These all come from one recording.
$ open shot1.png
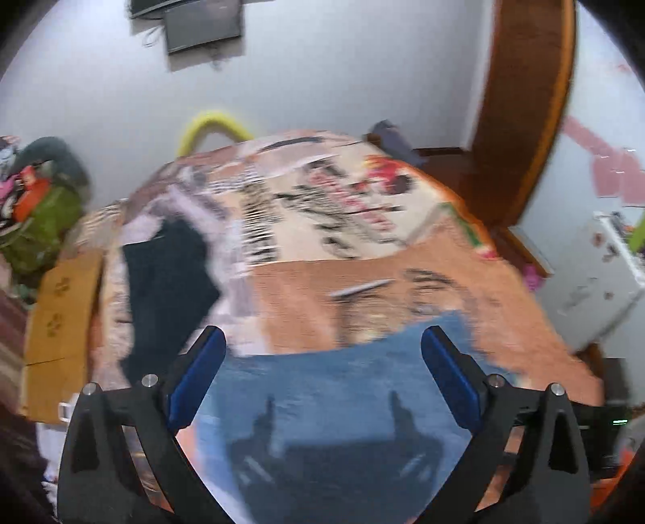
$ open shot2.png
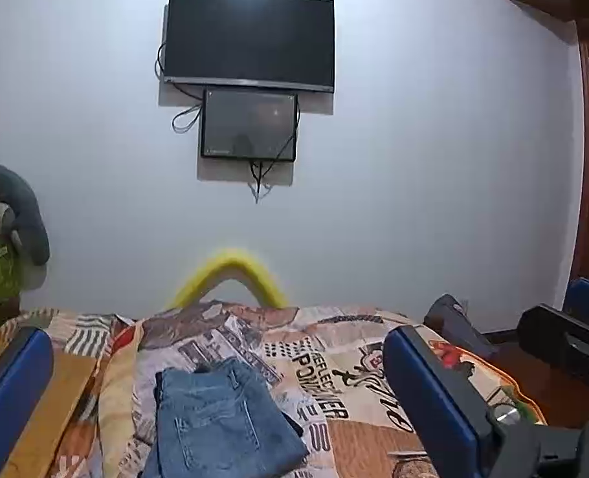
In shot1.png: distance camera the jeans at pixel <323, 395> 23.1 centimeters
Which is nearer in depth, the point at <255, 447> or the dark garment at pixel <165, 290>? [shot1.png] the point at <255, 447>
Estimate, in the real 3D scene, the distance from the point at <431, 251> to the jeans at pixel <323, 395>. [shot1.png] 32.8 centimeters
